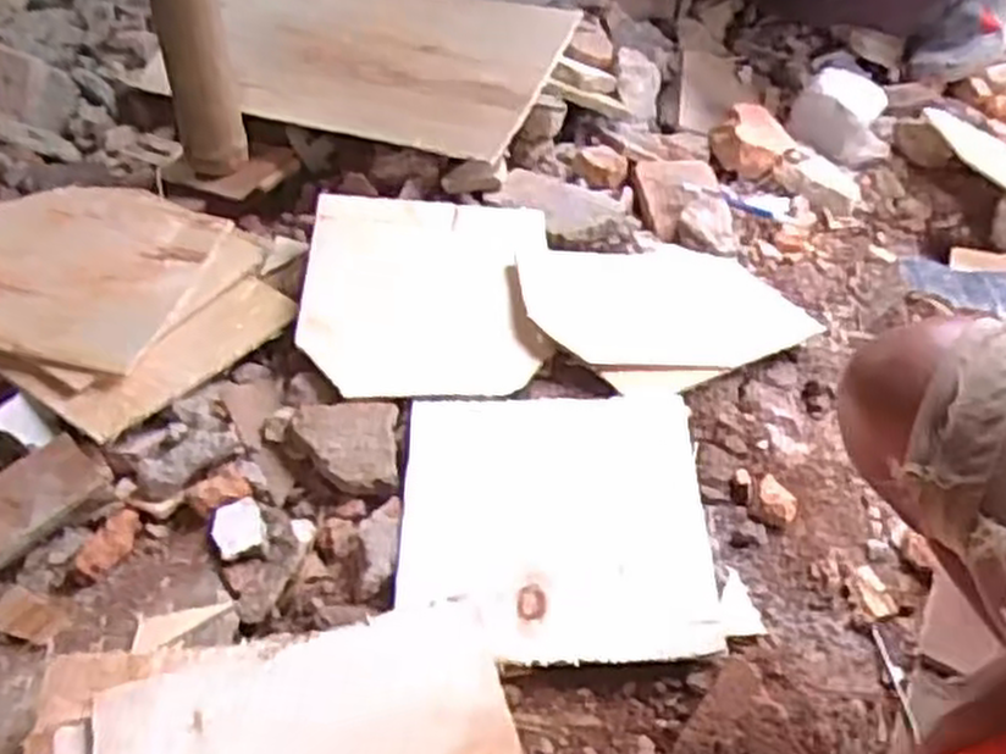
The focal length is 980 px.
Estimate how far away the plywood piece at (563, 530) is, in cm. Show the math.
Opposite edges: (399, 532), (708, 532)
Actual size: about 22.6 cm
Size in the image = 708 - 399 = 309 px
Distance = focal length * actual size / size in the image = 980 * 22.6 / 309 = 71.7 cm
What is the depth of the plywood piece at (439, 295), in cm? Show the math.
Opposite edges: (294, 342), (550, 342)
Actual size: about 22.6 cm
Size in the image = 550 - 294 = 256 px
Distance = focal length * actual size / size in the image = 980 * 22.6 / 256 = 86.5 cm
